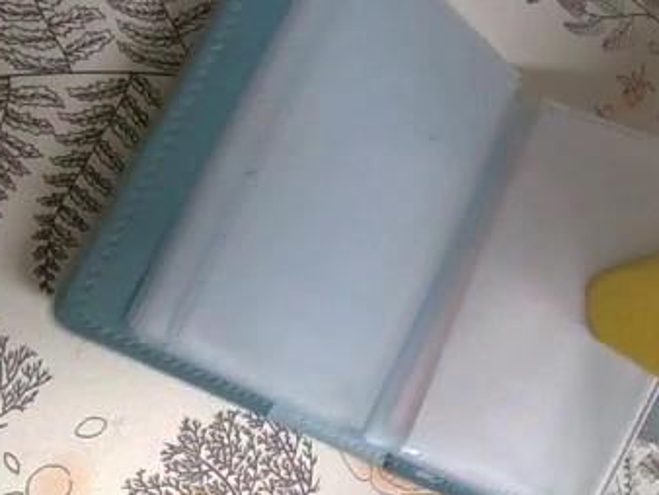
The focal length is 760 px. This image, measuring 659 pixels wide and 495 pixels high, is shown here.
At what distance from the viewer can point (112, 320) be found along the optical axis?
0.455 ft

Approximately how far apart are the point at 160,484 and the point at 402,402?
0.060 meters

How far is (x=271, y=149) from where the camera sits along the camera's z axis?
15.2 centimetres

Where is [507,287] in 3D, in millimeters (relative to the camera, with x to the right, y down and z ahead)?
(44, 10, 192)

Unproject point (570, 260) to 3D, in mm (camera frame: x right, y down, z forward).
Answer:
(60, 3, 192)

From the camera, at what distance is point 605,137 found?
0.193 meters

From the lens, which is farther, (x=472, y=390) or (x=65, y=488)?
(x=472, y=390)

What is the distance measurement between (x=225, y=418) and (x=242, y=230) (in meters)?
0.047

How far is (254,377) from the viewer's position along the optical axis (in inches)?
6.17

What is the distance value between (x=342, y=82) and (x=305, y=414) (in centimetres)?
7.2

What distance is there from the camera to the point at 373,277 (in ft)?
0.563

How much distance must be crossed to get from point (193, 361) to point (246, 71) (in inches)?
2.28

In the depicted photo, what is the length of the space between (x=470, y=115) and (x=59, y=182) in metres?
0.095

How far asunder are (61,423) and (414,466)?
0.295 feet

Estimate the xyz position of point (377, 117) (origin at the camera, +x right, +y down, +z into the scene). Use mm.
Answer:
(10, -28, 165)

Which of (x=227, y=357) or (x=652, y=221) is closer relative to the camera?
(x=227, y=357)

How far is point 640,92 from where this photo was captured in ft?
0.800

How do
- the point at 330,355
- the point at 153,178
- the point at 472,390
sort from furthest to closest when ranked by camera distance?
the point at 472,390
the point at 330,355
the point at 153,178

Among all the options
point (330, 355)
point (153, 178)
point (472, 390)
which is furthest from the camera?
point (472, 390)

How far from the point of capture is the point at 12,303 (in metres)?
0.141

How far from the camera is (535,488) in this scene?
19.5 centimetres

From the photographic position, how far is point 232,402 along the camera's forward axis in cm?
15.9
